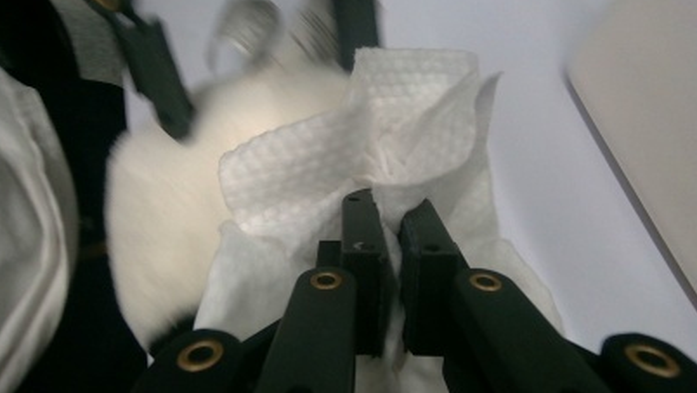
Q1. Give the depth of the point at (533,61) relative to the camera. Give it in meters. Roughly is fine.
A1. The camera is separated from the point at (533,61) by 0.32 m.

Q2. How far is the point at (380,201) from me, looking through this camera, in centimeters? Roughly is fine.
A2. In camera coordinates, the point at (380,201) has a depth of 9 cm.

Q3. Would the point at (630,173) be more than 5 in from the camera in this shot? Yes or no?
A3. yes

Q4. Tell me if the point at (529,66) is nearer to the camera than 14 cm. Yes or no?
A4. no

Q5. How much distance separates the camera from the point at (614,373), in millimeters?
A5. The estimated depth of the point at (614,373) from the camera is 53 mm.

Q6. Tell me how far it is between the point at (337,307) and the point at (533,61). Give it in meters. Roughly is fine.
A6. Straight-line distance, the point at (337,307) to the point at (533,61): 0.33 m.

